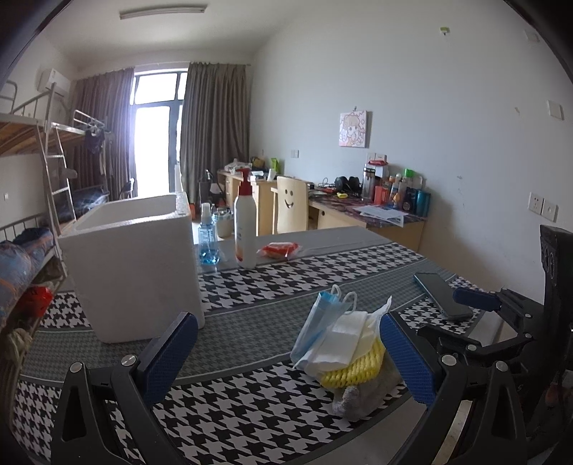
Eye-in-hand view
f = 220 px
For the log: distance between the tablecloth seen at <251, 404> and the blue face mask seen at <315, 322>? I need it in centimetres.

I'd say 11.2 centimetres.

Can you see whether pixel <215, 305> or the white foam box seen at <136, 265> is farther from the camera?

That's pixel <215, 305>.

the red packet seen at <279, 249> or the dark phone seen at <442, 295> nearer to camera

The dark phone is nearer the lens.

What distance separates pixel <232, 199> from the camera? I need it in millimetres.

That's 2675 millimetres.

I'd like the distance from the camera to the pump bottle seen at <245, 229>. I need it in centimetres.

It's about 40.7 centimetres away.

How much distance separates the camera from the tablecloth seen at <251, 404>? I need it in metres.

Depth: 0.179 metres.

